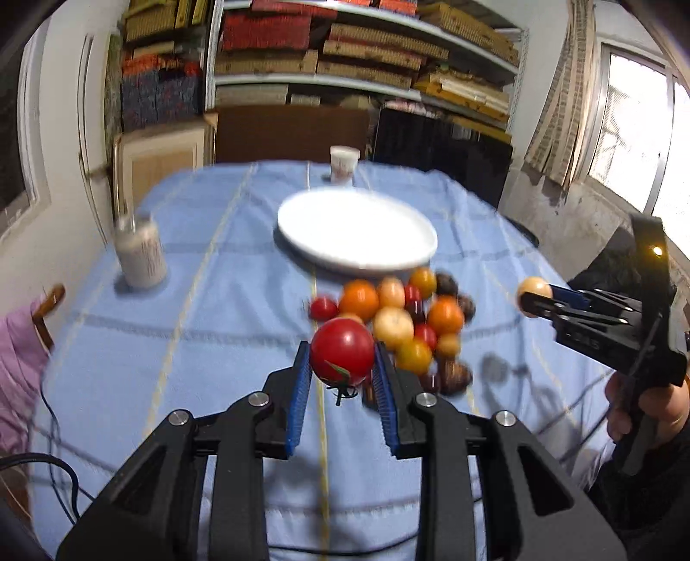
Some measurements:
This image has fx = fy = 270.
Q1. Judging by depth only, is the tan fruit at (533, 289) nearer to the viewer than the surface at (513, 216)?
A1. yes

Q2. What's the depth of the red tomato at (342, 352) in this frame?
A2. about 10.3 centimeters

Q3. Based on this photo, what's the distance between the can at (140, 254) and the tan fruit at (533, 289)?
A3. about 41.3 centimeters

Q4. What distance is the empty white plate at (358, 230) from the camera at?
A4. about 44.1 centimeters

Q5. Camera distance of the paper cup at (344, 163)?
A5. about 57.6 centimeters

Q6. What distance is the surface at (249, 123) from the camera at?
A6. about 113.8 centimeters

